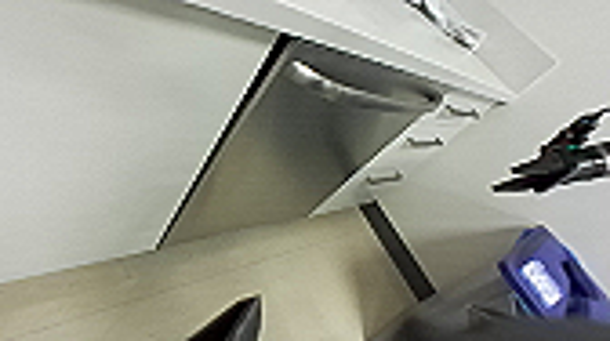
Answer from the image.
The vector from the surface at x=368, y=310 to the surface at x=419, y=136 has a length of 29.5 inches.
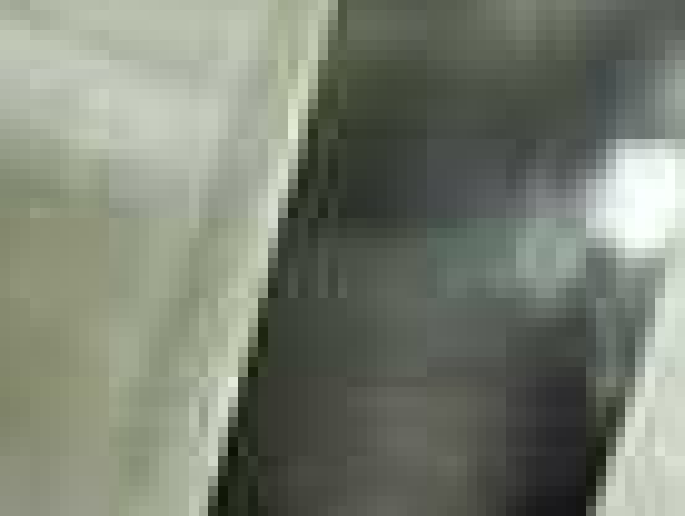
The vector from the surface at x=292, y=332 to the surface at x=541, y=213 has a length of 1.5 inches.
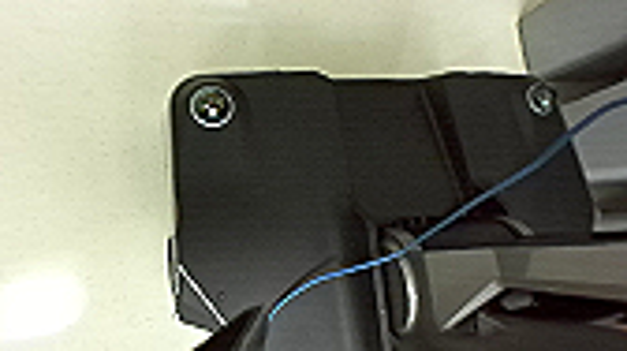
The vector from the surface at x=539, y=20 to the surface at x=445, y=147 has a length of 27.1 inches.
